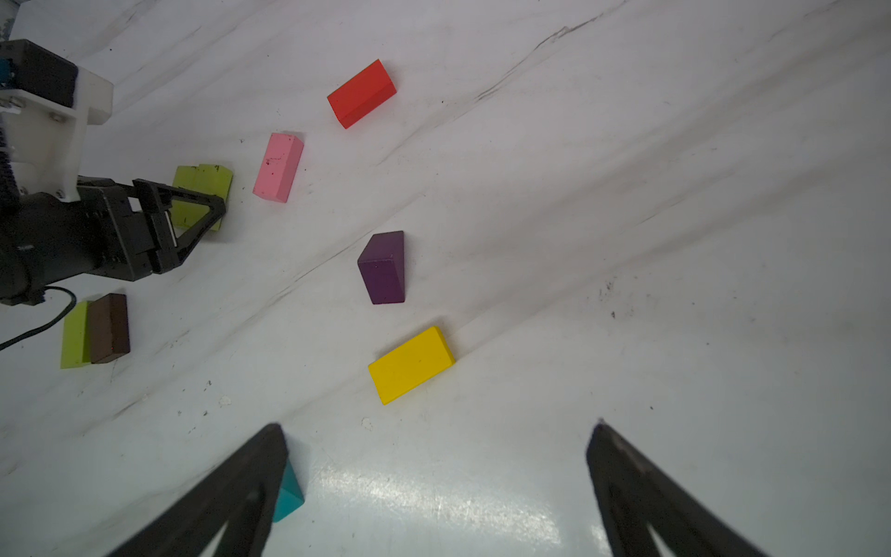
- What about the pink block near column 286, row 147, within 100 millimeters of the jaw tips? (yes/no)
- No
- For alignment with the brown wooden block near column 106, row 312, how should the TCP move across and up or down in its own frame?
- Left 327 millimeters, down 95 millimeters
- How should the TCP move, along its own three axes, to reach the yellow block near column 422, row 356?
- Left 7 millimeters, down 74 millimeters, forward 115 millimeters
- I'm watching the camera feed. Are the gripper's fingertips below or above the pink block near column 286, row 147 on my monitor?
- Below
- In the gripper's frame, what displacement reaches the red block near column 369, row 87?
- Left 56 millimeters, up 93 millimeters, forward 265 millimeters
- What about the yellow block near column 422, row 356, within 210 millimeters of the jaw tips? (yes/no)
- Yes
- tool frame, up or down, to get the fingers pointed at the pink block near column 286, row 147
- Up
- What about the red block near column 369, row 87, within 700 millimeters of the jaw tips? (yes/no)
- Yes
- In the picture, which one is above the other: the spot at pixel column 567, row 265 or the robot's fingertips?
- The spot at pixel column 567, row 265
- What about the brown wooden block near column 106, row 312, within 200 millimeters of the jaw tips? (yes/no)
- No
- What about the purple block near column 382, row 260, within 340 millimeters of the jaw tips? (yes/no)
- Yes
